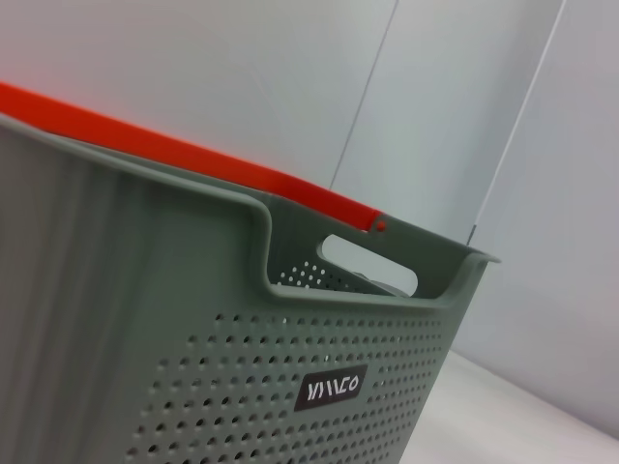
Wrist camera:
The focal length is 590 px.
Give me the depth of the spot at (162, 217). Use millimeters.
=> About 212 millimeters.
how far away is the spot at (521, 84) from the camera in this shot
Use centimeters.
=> It's about 90.1 centimeters away.
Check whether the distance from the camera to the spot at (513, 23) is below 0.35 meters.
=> no
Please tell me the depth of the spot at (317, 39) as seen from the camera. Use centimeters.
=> 58.0 centimeters, roughly.
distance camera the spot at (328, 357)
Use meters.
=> Estimated at 0.315 meters.
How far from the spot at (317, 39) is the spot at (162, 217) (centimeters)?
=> My estimate is 41.8 centimeters.
